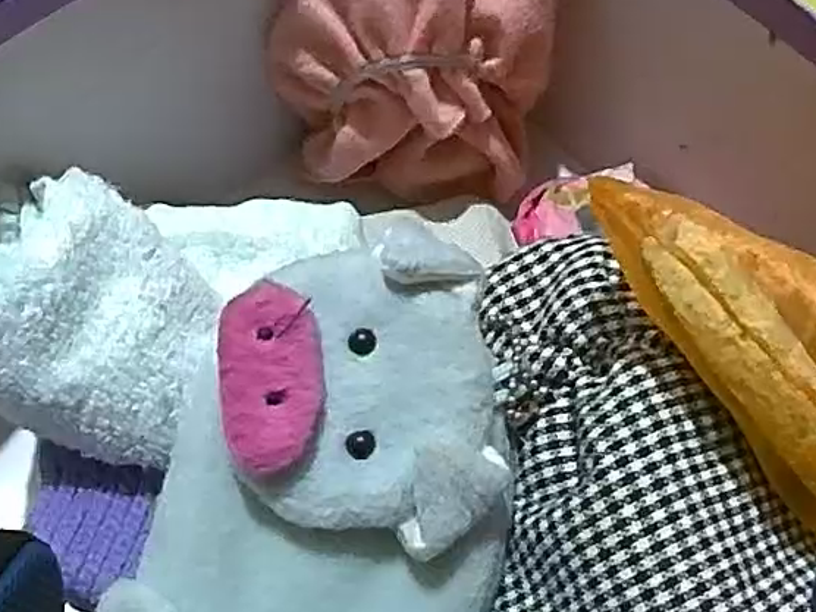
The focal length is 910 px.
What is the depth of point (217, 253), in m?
0.23
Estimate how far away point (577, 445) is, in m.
0.18
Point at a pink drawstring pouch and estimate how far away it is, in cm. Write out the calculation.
Location: (413, 46)
Edge pixels: (272, 25), (550, 51)
Size in the image = √((550 - 272)² + (51 - 25)²) = 279 px
Real size ≈ 8.6 cm
Depth = focal length × real size / size in the image = 910 × 8.6 / 279 = 28.1 cm
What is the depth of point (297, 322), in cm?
18.3
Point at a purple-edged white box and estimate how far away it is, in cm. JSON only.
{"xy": [119, 59], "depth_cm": 24.4}
